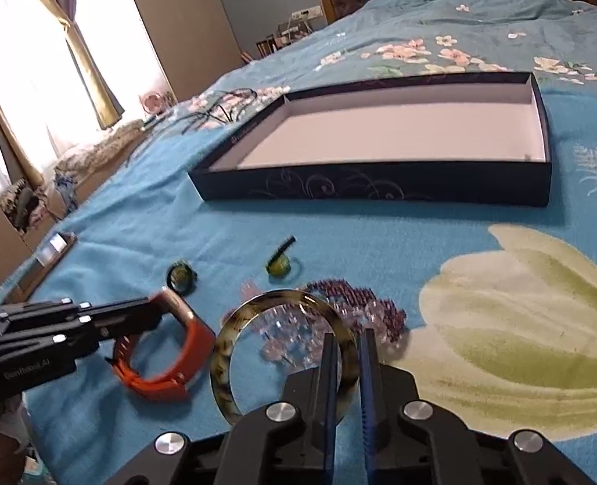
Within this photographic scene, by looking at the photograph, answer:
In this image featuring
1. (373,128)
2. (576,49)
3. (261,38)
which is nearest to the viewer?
(373,128)

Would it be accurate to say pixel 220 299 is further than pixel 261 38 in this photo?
No

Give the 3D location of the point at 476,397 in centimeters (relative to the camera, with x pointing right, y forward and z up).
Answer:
(6.8, 11.8, -6.1)

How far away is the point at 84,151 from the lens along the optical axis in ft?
6.449

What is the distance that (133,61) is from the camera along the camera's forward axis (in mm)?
2241

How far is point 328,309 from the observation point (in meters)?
0.139

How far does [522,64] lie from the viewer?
63.6 centimetres

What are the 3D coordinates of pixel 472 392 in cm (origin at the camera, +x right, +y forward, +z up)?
(6.8, 12.0, -6.0)

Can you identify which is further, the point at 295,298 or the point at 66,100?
the point at 66,100

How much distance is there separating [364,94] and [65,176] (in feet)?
7.170

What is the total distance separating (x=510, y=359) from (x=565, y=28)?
1.312 metres

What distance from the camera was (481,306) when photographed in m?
0.149

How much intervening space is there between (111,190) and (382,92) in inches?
16.55

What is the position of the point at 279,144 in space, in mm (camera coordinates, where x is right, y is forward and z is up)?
(-22, 378, 105)

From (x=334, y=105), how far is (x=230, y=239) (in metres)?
0.227

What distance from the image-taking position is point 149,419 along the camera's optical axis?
6.55 inches

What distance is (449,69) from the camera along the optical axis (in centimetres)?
57.2

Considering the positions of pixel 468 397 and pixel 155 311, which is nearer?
pixel 468 397

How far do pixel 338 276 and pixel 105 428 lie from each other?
0.557ft

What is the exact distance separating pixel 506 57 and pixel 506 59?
0.019 m

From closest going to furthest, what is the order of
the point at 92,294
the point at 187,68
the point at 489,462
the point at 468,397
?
the point at 489,462 → the point at 468,397 → the point at 92,294 → the point at 187,68

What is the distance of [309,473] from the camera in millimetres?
60

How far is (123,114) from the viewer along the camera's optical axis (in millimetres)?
2338
